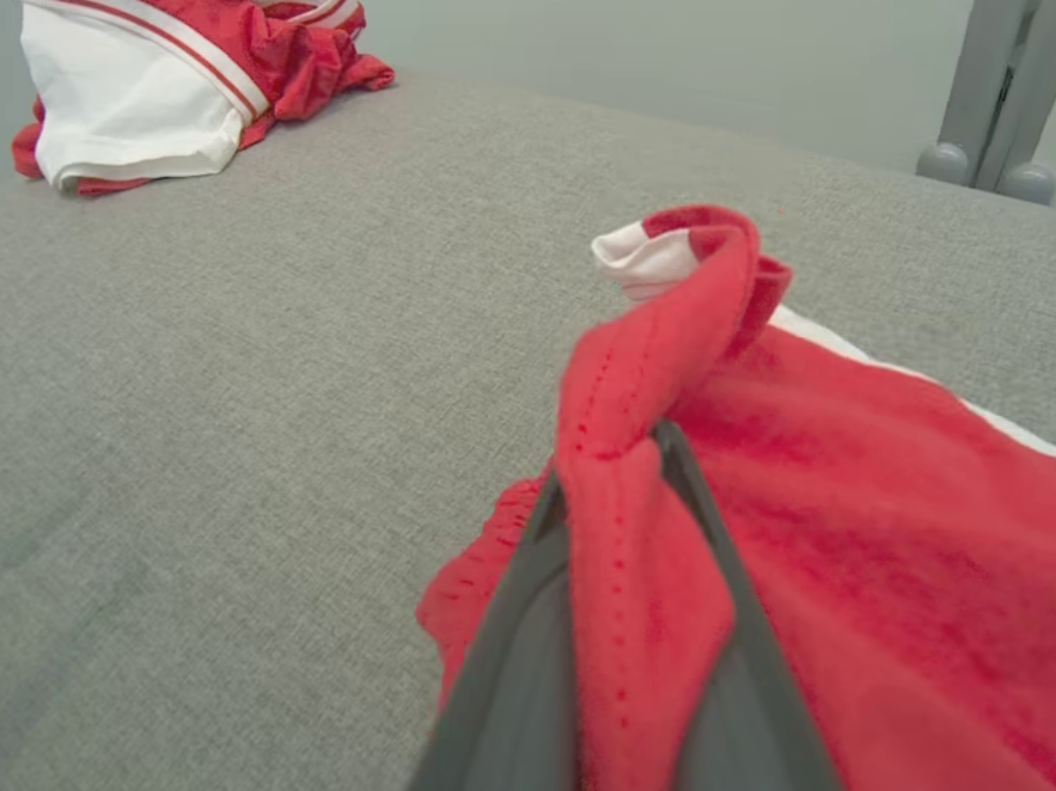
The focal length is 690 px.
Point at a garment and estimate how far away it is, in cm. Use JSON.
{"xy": [183, 54], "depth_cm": 39.3}
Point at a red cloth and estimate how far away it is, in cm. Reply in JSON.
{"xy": [283, 25], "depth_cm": 39.9}
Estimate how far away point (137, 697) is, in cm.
19.1
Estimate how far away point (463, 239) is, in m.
0.313
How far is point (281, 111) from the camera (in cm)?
41.2
